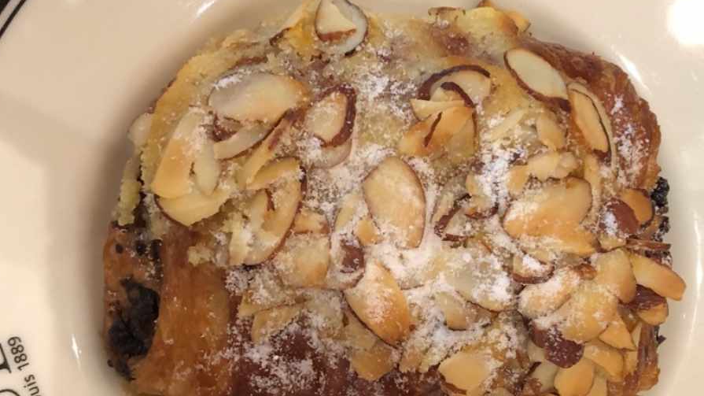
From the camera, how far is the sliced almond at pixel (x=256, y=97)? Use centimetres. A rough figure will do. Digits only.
29
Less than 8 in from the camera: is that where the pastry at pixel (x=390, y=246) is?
no
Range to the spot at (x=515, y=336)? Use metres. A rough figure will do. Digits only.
0.30
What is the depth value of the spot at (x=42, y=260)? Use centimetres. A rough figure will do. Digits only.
31
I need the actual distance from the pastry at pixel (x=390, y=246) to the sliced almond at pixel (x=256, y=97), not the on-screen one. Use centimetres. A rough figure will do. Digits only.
4
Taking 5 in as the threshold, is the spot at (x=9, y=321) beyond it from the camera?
yes
